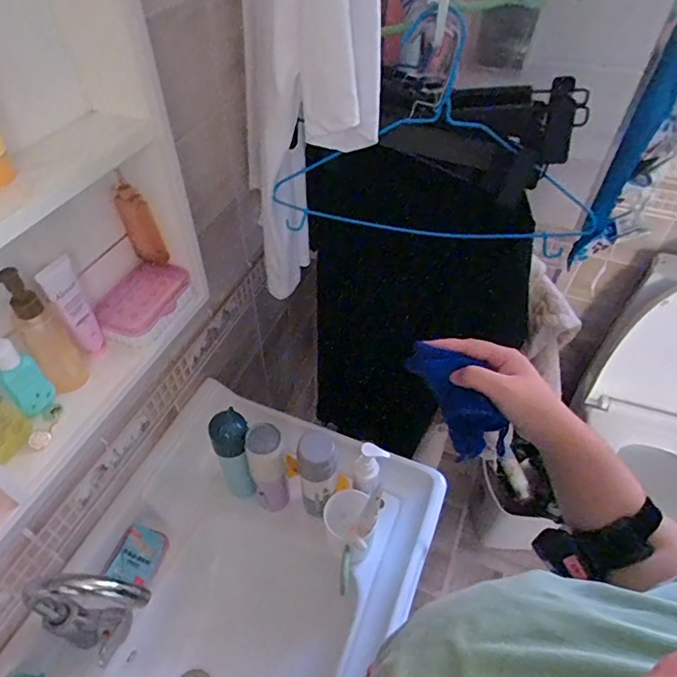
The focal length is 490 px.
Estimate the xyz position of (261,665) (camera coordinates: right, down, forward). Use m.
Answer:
(-0.119, 0.501, 0.720)

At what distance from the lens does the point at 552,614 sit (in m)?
0.31

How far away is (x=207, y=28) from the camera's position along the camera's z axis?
703 millimetres

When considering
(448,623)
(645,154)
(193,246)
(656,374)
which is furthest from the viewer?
(656,374)

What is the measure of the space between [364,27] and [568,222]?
32.05 inches

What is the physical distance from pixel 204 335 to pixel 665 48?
3.053 feet

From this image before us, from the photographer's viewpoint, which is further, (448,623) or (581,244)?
(581,244)

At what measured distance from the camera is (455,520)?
1.65 meters

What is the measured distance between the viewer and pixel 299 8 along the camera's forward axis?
16.77 inches

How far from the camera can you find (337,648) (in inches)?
28.63

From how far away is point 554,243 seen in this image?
116.4 cm

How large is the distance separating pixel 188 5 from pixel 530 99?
0.48 m

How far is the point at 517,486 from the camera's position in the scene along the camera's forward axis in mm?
1444

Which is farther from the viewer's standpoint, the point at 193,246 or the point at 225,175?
the point at 225,175

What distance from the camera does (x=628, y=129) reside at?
937 mm

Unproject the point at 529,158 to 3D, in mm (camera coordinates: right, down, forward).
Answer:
(203, -192, 550)

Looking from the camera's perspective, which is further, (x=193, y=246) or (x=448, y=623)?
(x=193, y=246)

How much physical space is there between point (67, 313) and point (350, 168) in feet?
1.28

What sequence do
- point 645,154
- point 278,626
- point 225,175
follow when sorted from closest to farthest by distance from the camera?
point 278,626, point 225,175, point 645,154

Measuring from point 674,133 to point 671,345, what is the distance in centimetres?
60.9

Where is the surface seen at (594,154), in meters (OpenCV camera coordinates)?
(0.469, -0.337, 0.951)

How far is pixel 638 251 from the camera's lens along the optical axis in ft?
4.47

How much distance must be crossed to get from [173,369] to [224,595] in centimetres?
38.2
